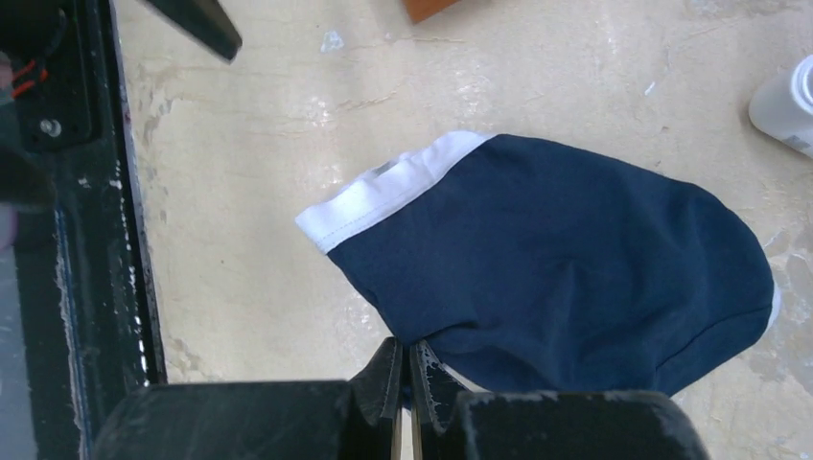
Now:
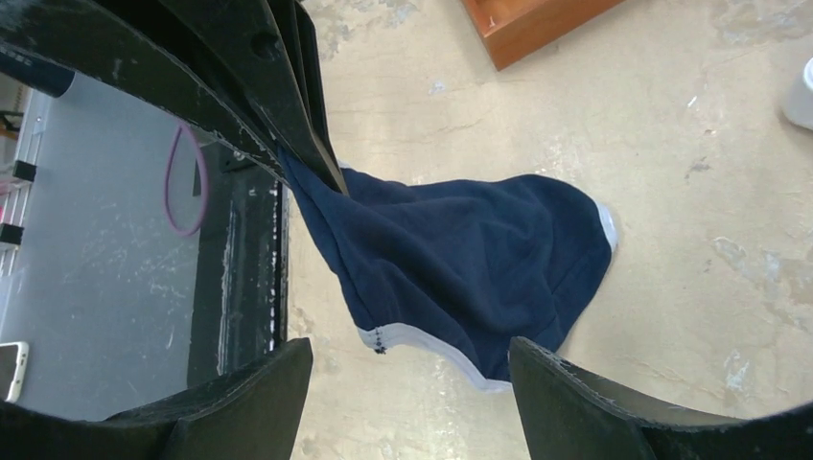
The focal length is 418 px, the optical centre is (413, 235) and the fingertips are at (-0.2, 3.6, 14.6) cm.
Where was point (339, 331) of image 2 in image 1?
[234, 367]
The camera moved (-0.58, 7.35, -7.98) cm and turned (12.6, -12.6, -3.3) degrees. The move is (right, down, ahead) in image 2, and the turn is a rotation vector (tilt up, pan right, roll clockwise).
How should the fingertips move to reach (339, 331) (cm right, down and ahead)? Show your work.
Same point in image 1: (234, 367)
Lens distortion: small
With the camera's turn undone = (234, 367) rotated by (-12.6, 12.6, 3.3) degrees = (314, 455)
Shift in y = 455 - 331 = 124 px
Pixels from centre = 455 - 235 = 220 px
Depth = (focal length × move down - pixels from centre × move ahead) / shift = (418 × 7.35 - 220 × (-7.98)) / 124 = (3072.3 - (-1755.6)) / 124 = 4827.9 / 124 = 38.9 cm
Right of the camera = (x - centre x) × depth / focal length = (339 - 413) × 38.9 / 418 = -6.9 cm
Down from the camera = (y - centre y) × depth / focal length = (331 - 235) × 38.9 / 418 = 8.9 cm
Offset = (right, down, depth) - fingertips = (-6.9, 8.9, 38.9) - (-0.2, 3.6, 14.6) = (-6.7, 5.3, 24.3) cm
Between the fingers? no
